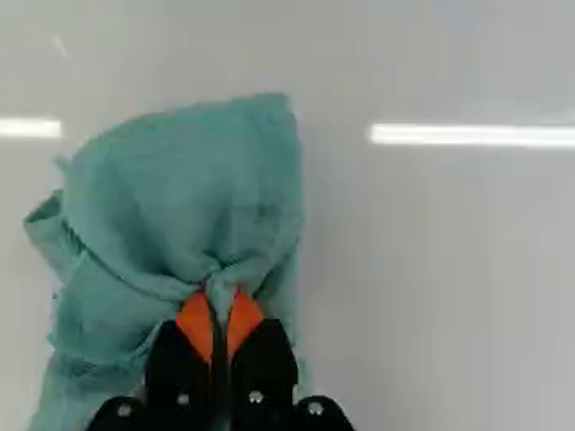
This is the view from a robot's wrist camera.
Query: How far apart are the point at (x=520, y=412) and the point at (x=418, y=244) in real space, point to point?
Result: 9.9 cm
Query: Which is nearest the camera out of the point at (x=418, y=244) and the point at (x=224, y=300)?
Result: the point at (x=224, y=300)
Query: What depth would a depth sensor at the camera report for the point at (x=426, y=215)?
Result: 23.1 cm
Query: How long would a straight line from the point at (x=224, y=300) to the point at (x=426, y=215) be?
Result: 13.0 cm
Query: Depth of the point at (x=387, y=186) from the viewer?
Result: 23.2 cm
